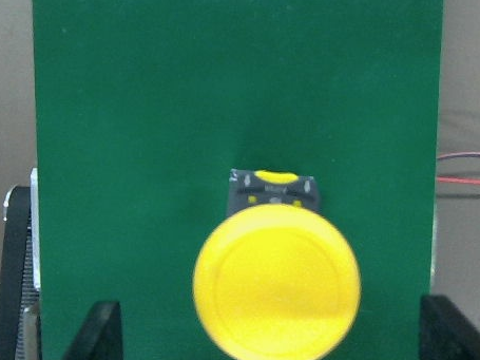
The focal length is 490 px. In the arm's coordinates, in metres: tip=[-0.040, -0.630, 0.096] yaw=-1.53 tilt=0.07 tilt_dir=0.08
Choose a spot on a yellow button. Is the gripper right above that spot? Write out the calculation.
Yellow button: pixel (277, 288)
Spot straight below the gripper: (267, 308)
Error right in the picture ≈ 0.003 m
Error up in the picture ≈ 0.014 m
Picture right, in the arm's axes = (cos(yaw), sin(yaw)) = (cos(-1.53), sin(-1.53)) = (0.041, -0.999)
Picture up, in the arm's axes = (-sin(yaw), cos(yaw)) = (0.999, 0.041)
Move = error right · picture right + error up · picture up = 0.003 · (0.041, -0.999) + 0.014 · (0.999, 0.041) = (0.014, -0.002) m
Target = tip + move = (-0.040, -0.630) + (0.014, -0.002) = (-0.026, -0.632) m
Distance to move = √(0.014² + (-0.002)²) = 0.014 m
Lined up (within 0.02 m)? 0.014 < 0.02, so yes
